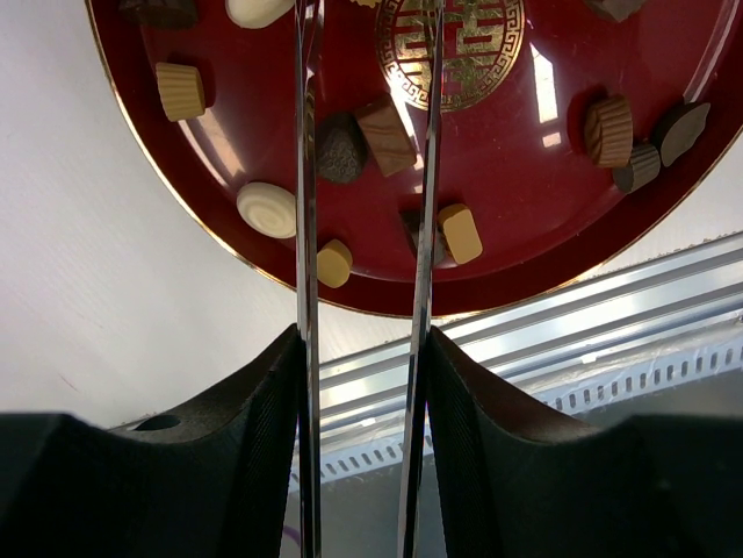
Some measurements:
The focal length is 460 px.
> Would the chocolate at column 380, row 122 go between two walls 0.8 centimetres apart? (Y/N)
N.
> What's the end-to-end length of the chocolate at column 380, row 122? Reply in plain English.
It measures roughly 3.4 centimetres.
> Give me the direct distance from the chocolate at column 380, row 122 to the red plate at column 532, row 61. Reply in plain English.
The distance is about 8.0 centimetres.
